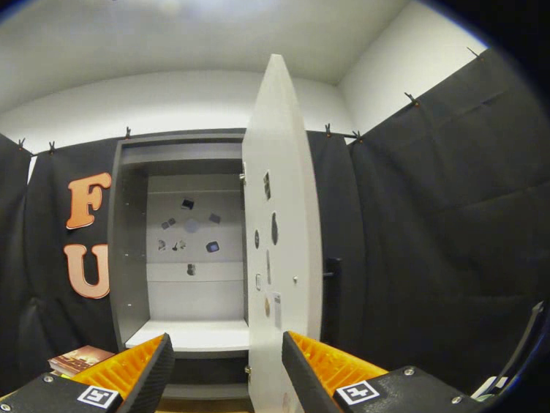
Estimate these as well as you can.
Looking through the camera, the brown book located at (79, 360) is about 43.0 cm away.
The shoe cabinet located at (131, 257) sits 56.5 cm from the camera.
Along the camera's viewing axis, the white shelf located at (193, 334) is 54.6 cm out.
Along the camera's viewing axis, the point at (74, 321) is 69.1 cm out.
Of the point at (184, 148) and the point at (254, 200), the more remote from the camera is the point at (184, 148).
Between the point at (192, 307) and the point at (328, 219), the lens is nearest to the point at (192, 307).
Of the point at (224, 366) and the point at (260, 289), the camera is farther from the point at (224, 366).
